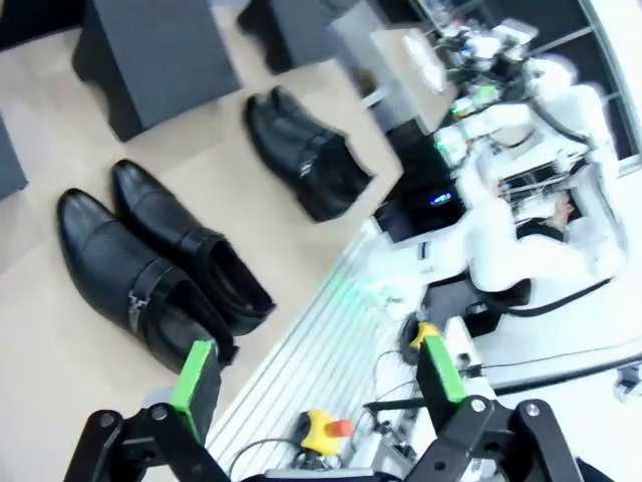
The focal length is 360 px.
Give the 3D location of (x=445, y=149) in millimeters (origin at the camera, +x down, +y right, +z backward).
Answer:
(-497, 640, -1743)

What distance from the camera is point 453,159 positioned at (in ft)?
5.821

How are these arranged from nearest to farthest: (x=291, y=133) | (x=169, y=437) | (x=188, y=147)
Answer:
(x=169, y=437)
(x=188, y=147)
(x=291, y=133)

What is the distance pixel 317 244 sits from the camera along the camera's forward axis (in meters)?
0.678

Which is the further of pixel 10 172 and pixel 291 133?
pixel 291 133

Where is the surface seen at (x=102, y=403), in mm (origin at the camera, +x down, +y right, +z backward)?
(175, -243, -329)

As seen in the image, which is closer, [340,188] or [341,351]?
[340,188]

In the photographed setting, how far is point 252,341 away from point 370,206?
1.553 ft

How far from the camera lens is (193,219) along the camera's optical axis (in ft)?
1.376

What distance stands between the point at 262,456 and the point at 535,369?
2690 mm

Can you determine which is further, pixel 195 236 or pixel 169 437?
pixel 195 236

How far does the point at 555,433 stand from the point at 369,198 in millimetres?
807

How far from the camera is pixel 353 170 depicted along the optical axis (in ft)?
2.215

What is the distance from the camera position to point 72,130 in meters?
0.379

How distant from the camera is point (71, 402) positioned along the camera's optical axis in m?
0.302

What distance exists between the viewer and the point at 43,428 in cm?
26.6

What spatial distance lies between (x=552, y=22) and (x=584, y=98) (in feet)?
10.749

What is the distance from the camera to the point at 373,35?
1.597 metres

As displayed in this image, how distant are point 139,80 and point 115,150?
9.9 centimetres

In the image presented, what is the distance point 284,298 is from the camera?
58.1 centimetres

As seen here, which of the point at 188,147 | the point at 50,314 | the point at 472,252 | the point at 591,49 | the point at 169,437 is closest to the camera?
the point at 169,437

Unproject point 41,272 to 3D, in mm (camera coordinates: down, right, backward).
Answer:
(29, -308, -318)

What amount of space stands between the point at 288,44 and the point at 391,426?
3.047ft
